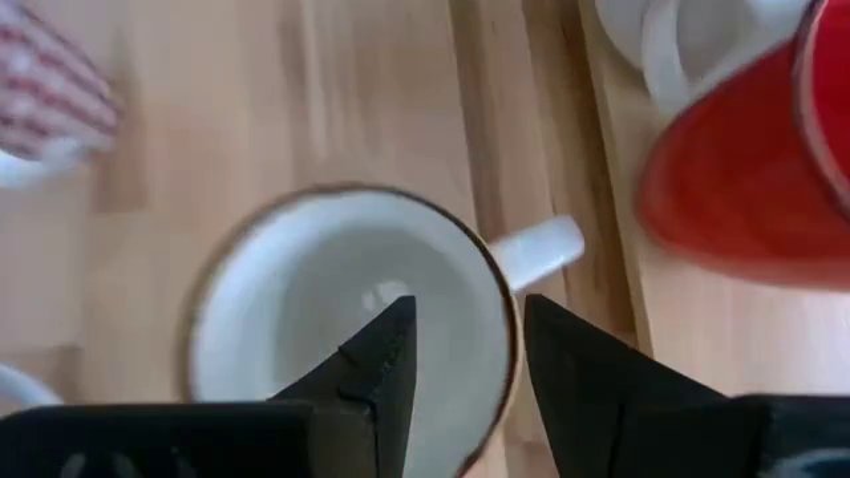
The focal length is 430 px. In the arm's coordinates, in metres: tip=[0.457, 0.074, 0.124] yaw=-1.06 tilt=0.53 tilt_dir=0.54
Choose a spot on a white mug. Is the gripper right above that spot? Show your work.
White mug: pixel (349, 246)
Where the gripper would land: (469, 313)
Error right in the image ≈ -0.035 m
Error up in the image ≈ 0.019 m
Image right, in the arm's axes = (cos(yaw), sin(yaw)) = (cos(-1.06), sin(-1.06)) = (0.489, -0.872)
Image up, in the arm's axes = (-sin(yaw), cos(yaw)) = (0.872, 0.489)
Move = error right × image right + error up × image up = -0.035 × (0.489, -0.872) + 0.019 × (0.872, 0.489) = (-0.001, 0.040) m
Goal = tip + move = (0.457, 0.074) + (-0.001, 0.040) = (0.456, 0.114) m
Distance to move = √((-0.001)² + 0.040²) = 0.040 m
Lined up (within 0.02 m)? 0.040 ≥ 0.02, so no
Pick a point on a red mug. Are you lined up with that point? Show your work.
Red mug: pixel (745, 191)
Where the gripper would land: (469, 313)
Error right in the image ≈ 0.075 m
Error up in the image ≈ 0.033 m
Image right, in the arm's axes = (cos(yaw), sin(yaw)) = (cos(-1.06), sin(-1.06)) = (0.489, -0.872)
Image up, in the arm's axes = (-sin(yaw), cos(yaw)) = (0.872, 0.489)
Move = error right × image right + error up × image up = 0.075 × (0.489, -0.872) + 0.033 × (0.872, 0.489) = (0.065, -0.049) m
Goal = tip + move = (0.457, 0.074) + (0.065, -0.049) = (0.522, 0.025) m
Distance to move = √(0.065² + (-0.049)²) = 0.081 m
Lined up (within 0.02 m)? 0.081 ≥ 0.02, so no
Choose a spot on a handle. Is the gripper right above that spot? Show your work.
Handle: pixel (533, 252)
Where the gripper would land: (469, 313)
Error right in the image ≈ 0.021 m
Error up in the image ≈ 0.018 m
Image right, in the arm's axes = (cos(yaw), sin(yaw)) = (cos(-1.06), sin(-1.06)) = (0.489, -0.872)
Image up, in the arm's axes = (-sin(yaw), cos(yaw)) = (0.872, 0.489)
Move = error right × image right + error up × image up = 0.021 × (0.489, -0.872) + 0.018 × (0.872, 0.489) = (0.026, -0.010) m
Goal = tip + move = (0.457, 0.074) + (0.026, -0.010) = (0.483, 0.064) m
Distance to move = √(0.026² + (-0.010)²) = 0.028 m
Lined up (within 0.02 m)? 0.028 ≥ 0.02, so no
